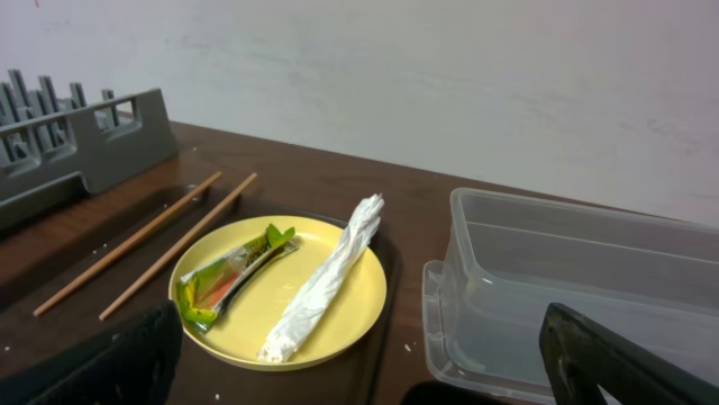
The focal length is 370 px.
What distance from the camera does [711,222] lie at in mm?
549

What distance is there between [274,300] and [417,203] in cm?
26.0

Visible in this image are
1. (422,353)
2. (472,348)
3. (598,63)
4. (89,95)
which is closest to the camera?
(472,348)

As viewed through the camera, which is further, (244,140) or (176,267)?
(244,140)

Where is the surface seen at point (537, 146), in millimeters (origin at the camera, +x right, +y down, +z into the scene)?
(277, -82, 553)

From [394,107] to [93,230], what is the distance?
424 millimetres

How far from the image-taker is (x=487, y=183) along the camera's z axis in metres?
0.590

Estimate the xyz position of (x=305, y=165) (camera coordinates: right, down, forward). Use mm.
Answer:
(-79, -54, 566)

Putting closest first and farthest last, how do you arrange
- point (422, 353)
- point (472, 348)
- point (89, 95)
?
1. point (472, 348)
2. point (422, 353)
3. point (89, 95)

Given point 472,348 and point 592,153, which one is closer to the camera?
point 472,348

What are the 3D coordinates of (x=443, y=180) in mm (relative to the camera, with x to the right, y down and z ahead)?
(139, -32, 581)

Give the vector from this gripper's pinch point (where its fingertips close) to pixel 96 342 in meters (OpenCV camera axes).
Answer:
(-0.050, -0.007, -0.025)

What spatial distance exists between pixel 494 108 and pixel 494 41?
3.69 inches

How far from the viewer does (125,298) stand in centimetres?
30.0

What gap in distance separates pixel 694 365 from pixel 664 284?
13.9 cm

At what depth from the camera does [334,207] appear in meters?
0.470

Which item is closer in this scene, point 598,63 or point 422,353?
point 422,353

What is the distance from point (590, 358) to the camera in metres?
0.076

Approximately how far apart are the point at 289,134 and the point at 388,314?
400 mm

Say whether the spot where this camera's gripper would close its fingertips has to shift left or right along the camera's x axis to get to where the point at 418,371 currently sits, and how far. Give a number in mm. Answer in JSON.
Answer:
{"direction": "right", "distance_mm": 48}

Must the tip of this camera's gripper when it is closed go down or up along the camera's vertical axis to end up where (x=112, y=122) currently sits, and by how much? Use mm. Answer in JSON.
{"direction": "up", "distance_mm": 131}

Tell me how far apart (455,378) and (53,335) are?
0.300 metres

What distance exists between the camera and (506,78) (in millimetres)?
519

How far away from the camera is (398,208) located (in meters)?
0.490

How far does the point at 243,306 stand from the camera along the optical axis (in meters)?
0.308

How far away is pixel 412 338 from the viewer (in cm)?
30.7

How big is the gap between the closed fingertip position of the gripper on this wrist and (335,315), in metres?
0.228
